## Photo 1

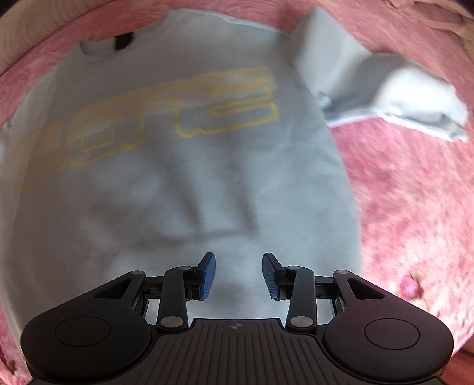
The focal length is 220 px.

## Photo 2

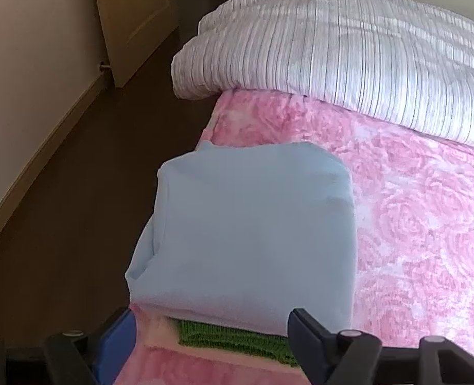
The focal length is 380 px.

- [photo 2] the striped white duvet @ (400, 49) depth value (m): 0.750
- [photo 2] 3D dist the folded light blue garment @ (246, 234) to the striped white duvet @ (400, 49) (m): 0.613
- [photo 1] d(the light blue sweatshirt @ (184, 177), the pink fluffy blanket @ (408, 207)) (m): 0.236
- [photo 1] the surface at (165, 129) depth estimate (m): 0.196
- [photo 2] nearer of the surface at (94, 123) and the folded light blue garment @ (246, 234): folded light blue garment @ (246, 234)
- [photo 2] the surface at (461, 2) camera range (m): 1.670
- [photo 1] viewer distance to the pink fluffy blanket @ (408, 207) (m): 0.186
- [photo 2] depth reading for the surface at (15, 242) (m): 1.154
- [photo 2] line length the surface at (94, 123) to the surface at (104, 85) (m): 0.259
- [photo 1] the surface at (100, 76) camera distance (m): 0.212
